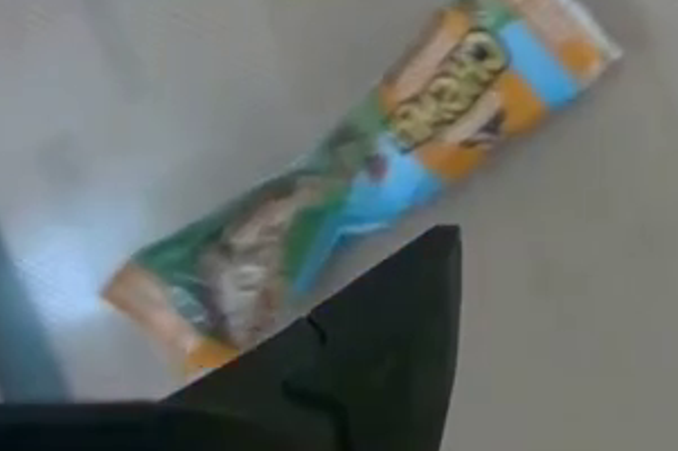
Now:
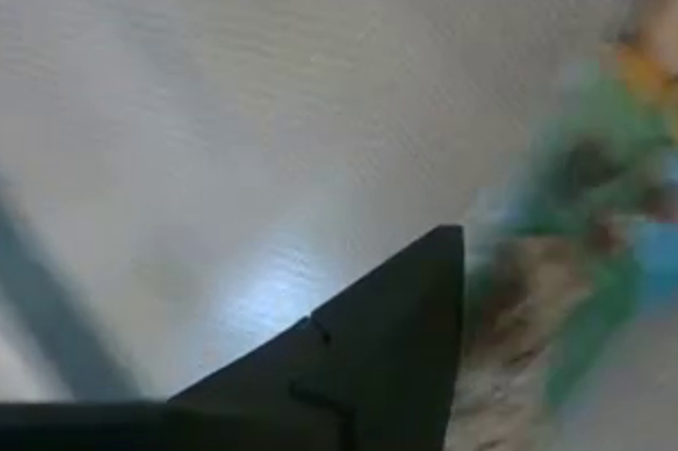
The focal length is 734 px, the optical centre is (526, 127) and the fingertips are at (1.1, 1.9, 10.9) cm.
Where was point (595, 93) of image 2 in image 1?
[365, 102]
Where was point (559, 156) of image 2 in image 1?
[336, 131]
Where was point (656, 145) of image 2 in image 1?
[378, 131]
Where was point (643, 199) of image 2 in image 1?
[365, 161]
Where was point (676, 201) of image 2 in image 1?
[381, 165]
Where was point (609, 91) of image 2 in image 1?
[370, 102]
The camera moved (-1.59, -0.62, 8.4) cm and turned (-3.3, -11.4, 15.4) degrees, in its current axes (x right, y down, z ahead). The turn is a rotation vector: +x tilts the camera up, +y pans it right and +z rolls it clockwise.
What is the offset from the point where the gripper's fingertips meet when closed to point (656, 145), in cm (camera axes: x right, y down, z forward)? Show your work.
Same point in image 1: (378, 131)
Lens distortion: small
Without the rotation = (378, 131) rotated by (3.3, 11.4, -15.4) degrees = (525, 108)
Disparity in x = 525 - 656 = -131 px
Pixels from centre = 525 - 526 = -1 px
Depth = (focal length * move right - pixels from centre * move ahead) / disparity = (734 * (-1.59) - (-1) * 8.4) / (-131) = (-1167.06 - (-8.4)) / (-131) = -1158.66 / (-131) = 8.8 cm
Right of the camera = (x - centre x) * depth / focal length = (656 - 526) * 8.8 / 734 = 1.6 cm
Down from the camera = (y - centre y) * depth / focal length = (145 - 127) * 8.8 / 734 = 0.2 cm
From the fingertips = (right, down, depth) - fingertips = (1.6, 0.2, 8.8) - (1.1, 1.9, 10.9) = (0.5, -1.7, -2.1) cm
Would the fingertips close on that exact spot? no
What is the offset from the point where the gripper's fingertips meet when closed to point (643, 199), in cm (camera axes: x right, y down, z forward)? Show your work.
Same point in image 1: (365, 161)
Lens distortion: small
Without the rotation = (365, 161) rotated by (3.3, 11.4, -15.4) degrees = (521, 140)
Disparity in x = 521 - 643 = -122 px
Pixels from centre = 521 - 526 = -5 px
Depth = (focal length * move right - pixels from centre * move ahead) / disparity = (734 * (-1.59) - (-5) * 8.4) / (-122) = (-1167.06 - (-42)) / (-122) = -1125.06 / (-122) = 9.2 cm
Right of the camera = (x - centre x) * depth / focal length = (643 - 526) * 9.2 / 734 = 1.5 cm
Down from the camera = (y - centre y) * depth / focal length = (199 - 127) * 9.2 / 734 = 0.9 cm
From the fingertips = (right, down, depth) - fingertips = (1.5, 0.9, 9.2) - (1.1, 1.9, 10.9) = (0.4, -1.0, -1.7) cm
Would the fingertips close on that exact spot? maybe
